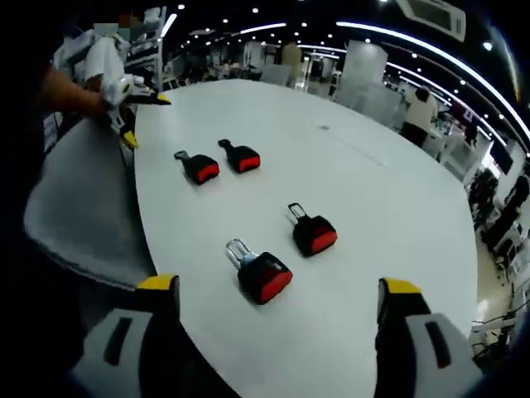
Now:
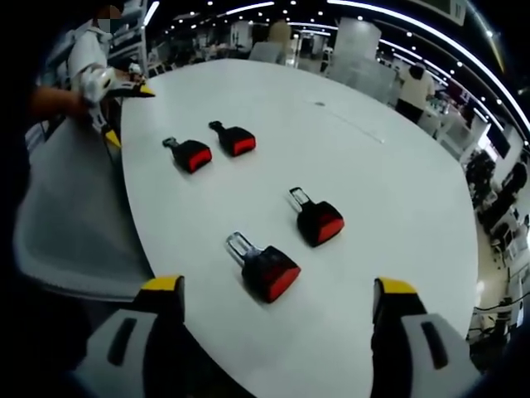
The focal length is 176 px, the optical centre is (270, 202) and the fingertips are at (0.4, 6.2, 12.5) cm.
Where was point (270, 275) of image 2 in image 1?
[263, 277]
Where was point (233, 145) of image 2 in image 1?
[240, 162]
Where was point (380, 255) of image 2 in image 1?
[375, 266]
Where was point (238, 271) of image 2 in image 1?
[235, 274]
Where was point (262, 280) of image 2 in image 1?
[255, 282]
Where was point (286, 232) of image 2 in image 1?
[283, 243]
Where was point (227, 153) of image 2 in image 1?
[233, 170]
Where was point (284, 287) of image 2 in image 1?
[276, 289]
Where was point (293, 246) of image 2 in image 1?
[288, 255]
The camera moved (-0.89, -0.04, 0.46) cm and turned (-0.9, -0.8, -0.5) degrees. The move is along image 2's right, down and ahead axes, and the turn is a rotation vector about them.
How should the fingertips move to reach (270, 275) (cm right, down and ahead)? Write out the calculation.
In image 1: (263, 277)
Lens distortion: small
Corrected for the turn = (263, 277) rotated by (0.9, 0.8, 0.5) degrees = (265, 274)
Disparity in x = 265 − 270 = -5 px, too small to triangulate
Depth ≈ 16.1 cm
Right of the camera ≈ 0.0 cm
Down from the camera ≈ 7.1 cm
Offset = (right, down, depth) − fingertips = (0.0, 7.1, 16.1) − (0.4, 6.2, 12.5) = (-0.4, 0.9, 3.6) cm
Between the fingers? no
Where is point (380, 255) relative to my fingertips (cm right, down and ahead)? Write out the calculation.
In image 1: (375, 266)
Lens distortion: too large to triangulate
Depth ≈ 20.7 cm
Right of the camera ≈ 15.6 cm
Down from the camera ≈ 7.6 cm
Offset = (right, down, depth) − fingertips = (15.6, 7.6, 20.7) − (0.4, 6.2, 12.5) = (15.2, 1.4, 8.2) cm
Between the fingers? no
